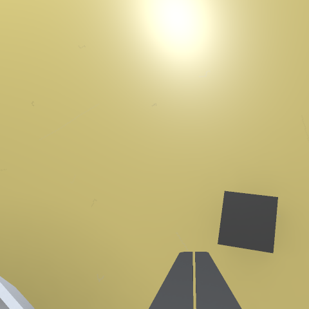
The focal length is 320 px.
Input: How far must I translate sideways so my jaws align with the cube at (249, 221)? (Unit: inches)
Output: right by 0.7
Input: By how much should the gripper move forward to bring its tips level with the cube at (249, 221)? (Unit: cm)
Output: 1.3
